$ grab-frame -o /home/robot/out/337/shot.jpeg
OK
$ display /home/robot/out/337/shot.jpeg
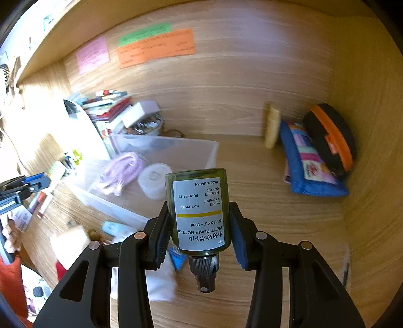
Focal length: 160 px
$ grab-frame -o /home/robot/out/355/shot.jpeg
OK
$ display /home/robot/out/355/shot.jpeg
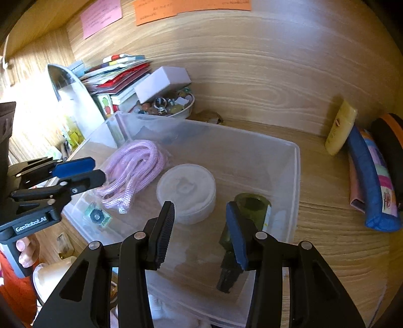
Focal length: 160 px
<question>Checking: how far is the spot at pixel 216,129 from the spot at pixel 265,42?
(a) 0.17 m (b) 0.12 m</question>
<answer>(a)</answer>
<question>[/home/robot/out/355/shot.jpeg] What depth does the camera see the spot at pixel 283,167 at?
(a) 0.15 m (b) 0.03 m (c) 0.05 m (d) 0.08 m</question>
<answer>(a)</answer>
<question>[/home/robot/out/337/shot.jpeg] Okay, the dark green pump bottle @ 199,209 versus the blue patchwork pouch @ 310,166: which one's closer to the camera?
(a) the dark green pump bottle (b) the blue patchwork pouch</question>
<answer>(a)</answer>
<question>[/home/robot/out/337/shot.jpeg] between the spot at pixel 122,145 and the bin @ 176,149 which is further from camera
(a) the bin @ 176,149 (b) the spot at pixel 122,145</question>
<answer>(b)</answer>
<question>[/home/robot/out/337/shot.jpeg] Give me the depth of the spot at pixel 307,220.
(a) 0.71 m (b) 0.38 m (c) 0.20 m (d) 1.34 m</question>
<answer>(c)</answer>
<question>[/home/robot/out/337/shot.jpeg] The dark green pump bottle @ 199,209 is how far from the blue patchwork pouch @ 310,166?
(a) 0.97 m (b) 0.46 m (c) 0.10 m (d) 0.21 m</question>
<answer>(d)</answer>
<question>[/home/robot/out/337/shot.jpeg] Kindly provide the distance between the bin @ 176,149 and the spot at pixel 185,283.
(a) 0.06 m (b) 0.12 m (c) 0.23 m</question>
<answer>(c)</answer>
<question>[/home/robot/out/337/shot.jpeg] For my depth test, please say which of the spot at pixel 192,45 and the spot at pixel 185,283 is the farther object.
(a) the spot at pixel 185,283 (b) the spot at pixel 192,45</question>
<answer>(b)</answer>
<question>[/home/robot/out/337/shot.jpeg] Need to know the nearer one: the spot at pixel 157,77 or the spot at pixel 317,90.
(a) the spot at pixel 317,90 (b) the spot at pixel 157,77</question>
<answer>(a)</answer>
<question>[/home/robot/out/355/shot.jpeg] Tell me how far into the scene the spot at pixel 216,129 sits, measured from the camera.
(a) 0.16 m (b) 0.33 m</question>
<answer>(a)</answer>
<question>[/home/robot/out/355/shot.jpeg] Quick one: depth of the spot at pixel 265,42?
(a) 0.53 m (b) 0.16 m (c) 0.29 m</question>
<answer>(b)</answer>
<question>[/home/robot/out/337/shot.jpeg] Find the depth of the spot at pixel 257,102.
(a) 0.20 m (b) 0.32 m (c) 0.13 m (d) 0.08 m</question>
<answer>(b)</answer>
